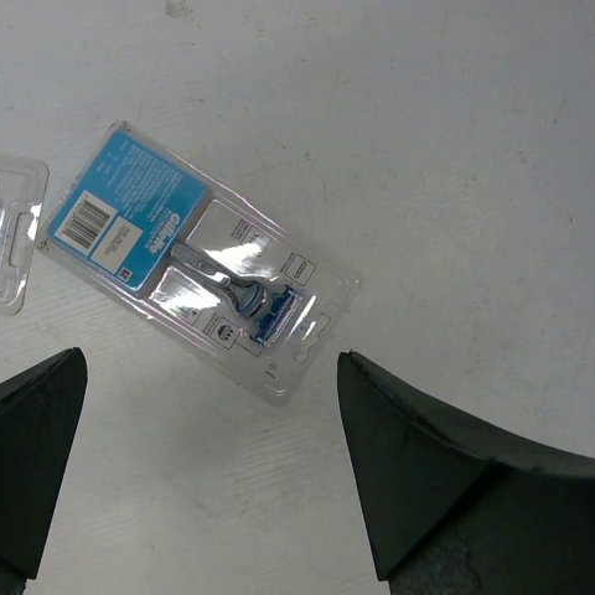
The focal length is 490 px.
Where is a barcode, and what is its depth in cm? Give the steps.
Pixel: (84, 226)
Endpoints: (71, 243), (101, 200)
Apparent size = √((101 - 71)² + (243 - 200)²) = 52 px
Actual size ≈ 3.2 cm
Depth = focal length × actual size / apparent size = 490 × 3.2 / 52 = 30.2 cm
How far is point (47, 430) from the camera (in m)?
0.118
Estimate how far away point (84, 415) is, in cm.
31.4
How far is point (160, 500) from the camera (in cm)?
31.3
